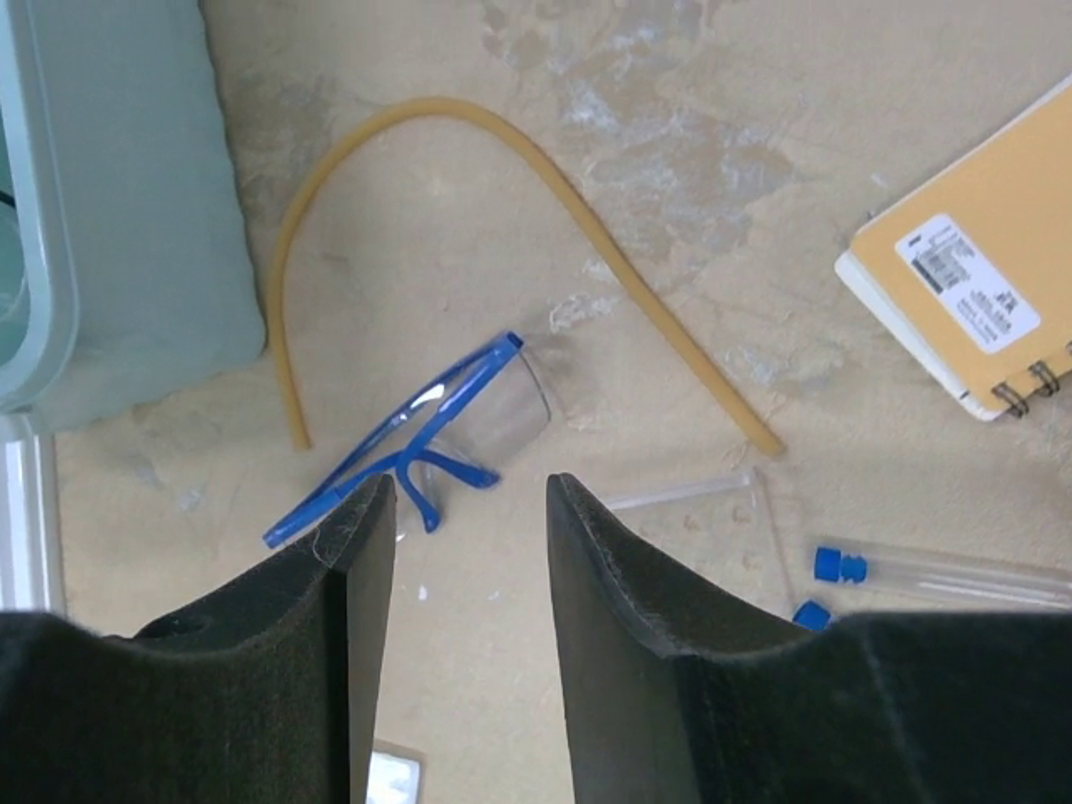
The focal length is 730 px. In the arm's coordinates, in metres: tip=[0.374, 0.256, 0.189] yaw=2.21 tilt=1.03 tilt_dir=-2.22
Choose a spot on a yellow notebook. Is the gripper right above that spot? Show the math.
Yellow notebook: at (1009, 268)
Going straight down, the gripper lands at: (645, 475)
Error right in the image ≈ 0.129 m
Error up in the image ≈ 0.072 m
Image right, in the arm's axes = (cos(yaw), sin(yaw)) = (cos(2.21), sin(2.21)) = (-0.597, 0.803)
Image up, in the arm's axes = (-sin(yaw), cos(yaw)) = (-0.803, -0.597)
Move = error right · image right + error up · image up = 0.129 · (-0.597, 0.803) + 0.072 · (-0.803, -0.597) = (-0.135, 0.061) m
New position = tip + move = (0.374, 0.256) + (-0.135, 0.061) = (0.239, 0.317) m
Distance to move = √((-0.135)² + 0.061²) = 0.148 m
Lined up (within 0.02 m)? 0.148 ≥ 0.02, so no
